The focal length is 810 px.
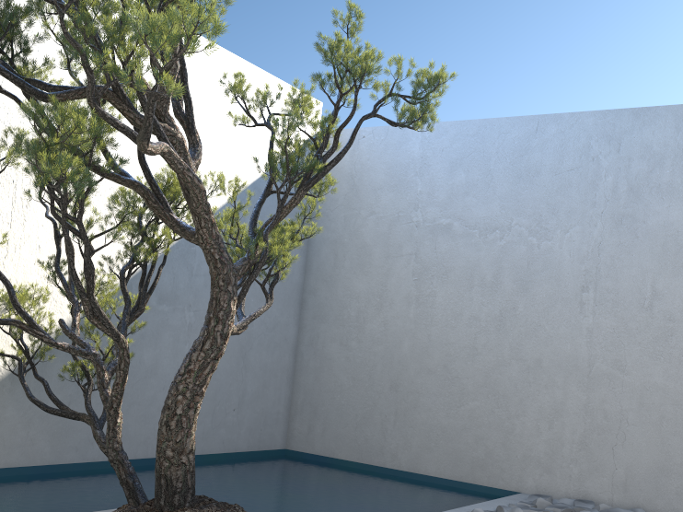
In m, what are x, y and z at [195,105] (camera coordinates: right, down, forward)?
(-1.03, -1.06, 5.95)

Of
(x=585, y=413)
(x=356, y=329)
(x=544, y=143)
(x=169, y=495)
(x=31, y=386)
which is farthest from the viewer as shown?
(x=356, y=329)

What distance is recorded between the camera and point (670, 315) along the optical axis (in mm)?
5271

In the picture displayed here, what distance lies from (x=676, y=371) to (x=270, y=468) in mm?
2956

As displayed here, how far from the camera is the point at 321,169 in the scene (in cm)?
387

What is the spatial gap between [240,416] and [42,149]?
3731 millimetres

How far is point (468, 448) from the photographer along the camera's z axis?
19.4 feet

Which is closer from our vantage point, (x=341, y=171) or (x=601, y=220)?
(x=601, y=220)

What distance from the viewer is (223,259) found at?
369 centimetres

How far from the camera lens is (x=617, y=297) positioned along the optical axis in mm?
5490

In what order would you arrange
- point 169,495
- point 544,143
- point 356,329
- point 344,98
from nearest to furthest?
point 169,495 → point 344,98 → point 544,143 → point 356,329

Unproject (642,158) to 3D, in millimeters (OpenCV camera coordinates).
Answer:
(2059, -665, 5555)

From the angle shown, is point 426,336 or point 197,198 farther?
point 426,336

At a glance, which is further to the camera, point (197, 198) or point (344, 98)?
point (344, 98)

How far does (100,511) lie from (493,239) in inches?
136

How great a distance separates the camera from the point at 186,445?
11.5 ft

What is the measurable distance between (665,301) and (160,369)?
3.46m

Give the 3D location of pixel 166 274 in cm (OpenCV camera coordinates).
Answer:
(-122, 13, 573)

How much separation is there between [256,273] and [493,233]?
280 cm

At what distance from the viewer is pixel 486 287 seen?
6.05 meters

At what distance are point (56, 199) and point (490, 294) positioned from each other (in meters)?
3.61

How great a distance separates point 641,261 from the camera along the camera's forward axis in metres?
5.44

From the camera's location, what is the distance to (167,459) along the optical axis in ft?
11.4
